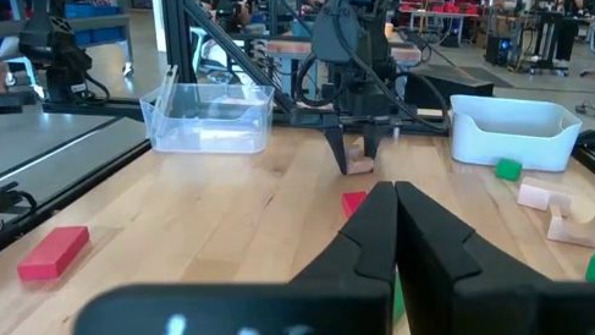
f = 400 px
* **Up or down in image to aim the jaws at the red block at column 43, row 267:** Down
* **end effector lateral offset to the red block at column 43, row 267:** Left 11 inches
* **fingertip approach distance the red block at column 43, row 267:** 7 inches
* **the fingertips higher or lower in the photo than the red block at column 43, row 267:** Higher
